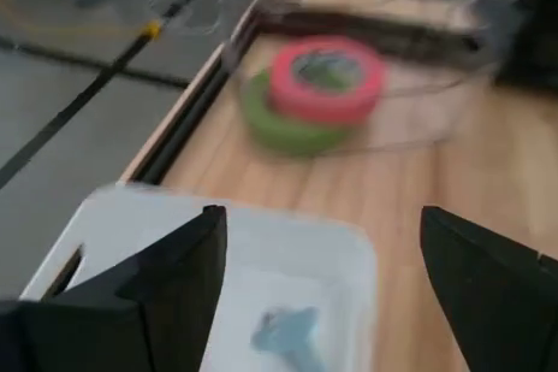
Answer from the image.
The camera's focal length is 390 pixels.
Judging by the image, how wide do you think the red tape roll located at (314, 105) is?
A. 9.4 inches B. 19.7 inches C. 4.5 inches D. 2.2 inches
C

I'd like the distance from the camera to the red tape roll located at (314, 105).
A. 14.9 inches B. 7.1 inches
A

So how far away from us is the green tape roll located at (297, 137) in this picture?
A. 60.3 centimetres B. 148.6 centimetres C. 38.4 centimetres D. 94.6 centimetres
C

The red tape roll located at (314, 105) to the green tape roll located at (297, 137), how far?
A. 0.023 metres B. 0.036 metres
B

